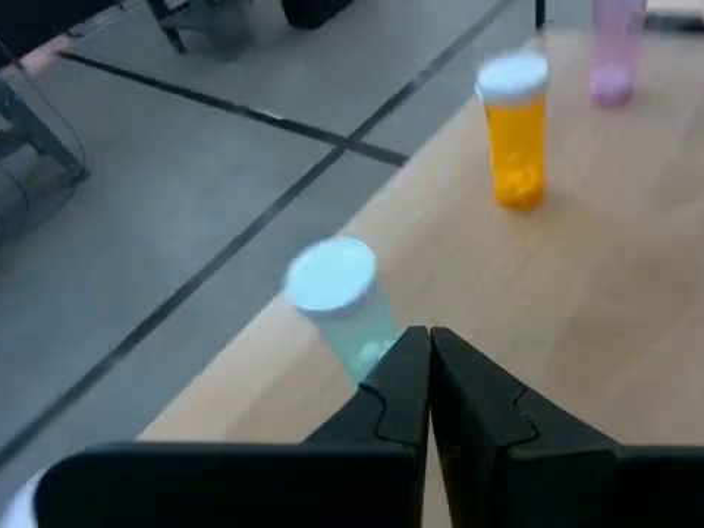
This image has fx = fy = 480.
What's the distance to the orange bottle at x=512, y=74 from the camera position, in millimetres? ~179 mm
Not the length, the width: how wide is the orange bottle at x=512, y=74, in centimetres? ~2.3 cm
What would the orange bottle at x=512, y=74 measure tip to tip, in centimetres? ~6.5 cm
